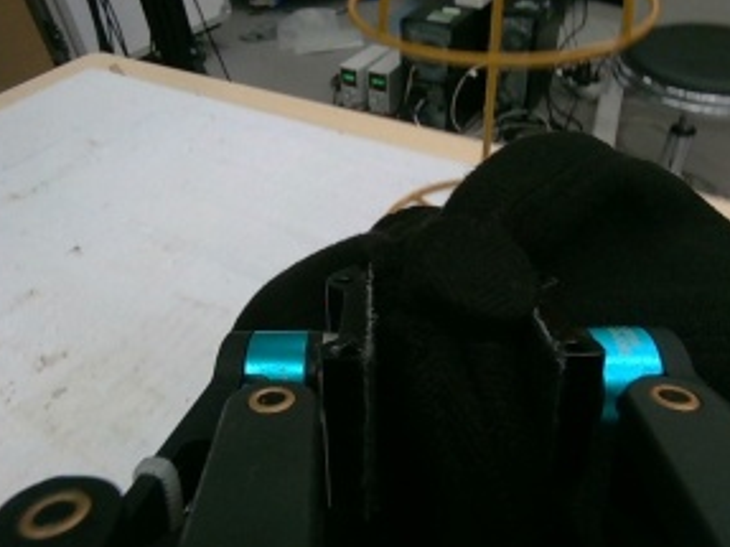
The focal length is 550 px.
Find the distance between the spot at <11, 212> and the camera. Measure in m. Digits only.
0.491
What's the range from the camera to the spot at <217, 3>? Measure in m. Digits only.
2.361
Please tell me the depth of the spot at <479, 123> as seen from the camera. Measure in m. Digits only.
1.727
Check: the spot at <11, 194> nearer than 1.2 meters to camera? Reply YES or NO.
YES
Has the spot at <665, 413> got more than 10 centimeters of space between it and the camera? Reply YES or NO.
NO
